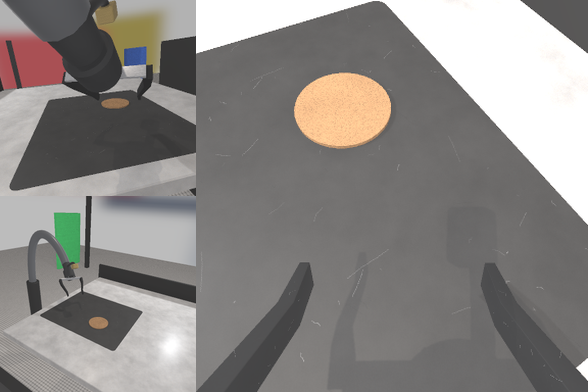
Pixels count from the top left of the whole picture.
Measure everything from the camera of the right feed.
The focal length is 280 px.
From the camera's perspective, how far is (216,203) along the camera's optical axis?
0.24 meters

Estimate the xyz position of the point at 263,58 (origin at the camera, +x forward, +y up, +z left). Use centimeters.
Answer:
(32.4, 15.7, 14.7)

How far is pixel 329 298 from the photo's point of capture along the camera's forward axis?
0.696 feet

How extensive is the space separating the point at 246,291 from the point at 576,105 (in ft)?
1.21

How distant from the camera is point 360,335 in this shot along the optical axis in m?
0.20

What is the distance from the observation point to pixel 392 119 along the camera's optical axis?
0.951 feet

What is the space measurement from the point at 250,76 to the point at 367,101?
13.6 centimetres

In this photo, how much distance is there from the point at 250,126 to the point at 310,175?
0.282 feet

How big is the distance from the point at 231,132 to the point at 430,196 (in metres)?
0.20

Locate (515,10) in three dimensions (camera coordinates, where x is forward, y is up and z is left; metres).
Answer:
(0.381, 0.252, -0.169)

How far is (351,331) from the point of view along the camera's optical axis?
0.20 m

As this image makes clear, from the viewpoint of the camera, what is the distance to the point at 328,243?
0.23 meters

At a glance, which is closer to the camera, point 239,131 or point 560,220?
point 560,220

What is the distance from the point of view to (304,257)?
225 millimetres

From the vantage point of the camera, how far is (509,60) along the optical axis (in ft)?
1.10
